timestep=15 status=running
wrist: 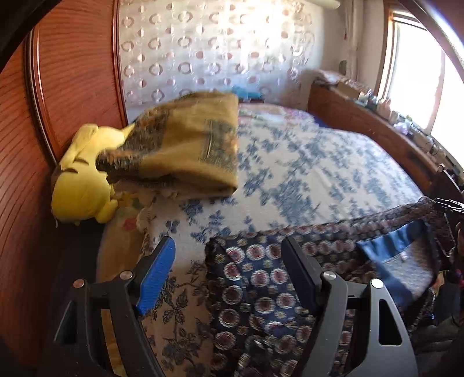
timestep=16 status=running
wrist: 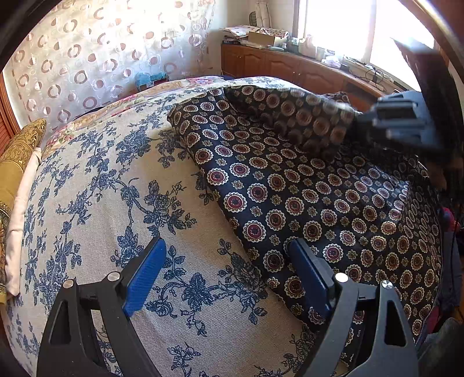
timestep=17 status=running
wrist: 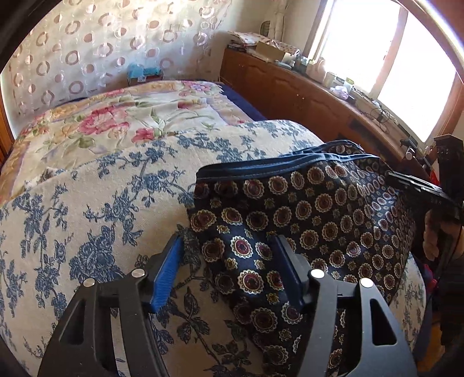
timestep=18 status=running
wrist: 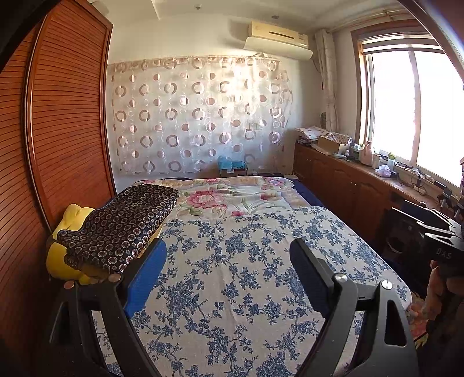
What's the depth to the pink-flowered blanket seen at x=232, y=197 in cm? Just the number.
124.7
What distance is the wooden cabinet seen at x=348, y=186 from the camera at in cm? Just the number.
133.4
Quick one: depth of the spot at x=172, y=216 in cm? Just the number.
101.1
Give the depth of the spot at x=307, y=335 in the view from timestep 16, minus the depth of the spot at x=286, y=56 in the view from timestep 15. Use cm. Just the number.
-142.4
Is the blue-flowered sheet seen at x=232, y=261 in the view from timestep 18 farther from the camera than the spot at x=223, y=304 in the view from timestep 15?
Yep
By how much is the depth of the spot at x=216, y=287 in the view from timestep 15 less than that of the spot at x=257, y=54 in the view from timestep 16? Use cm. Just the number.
111.3
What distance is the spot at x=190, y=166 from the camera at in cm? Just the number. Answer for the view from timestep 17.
16.5
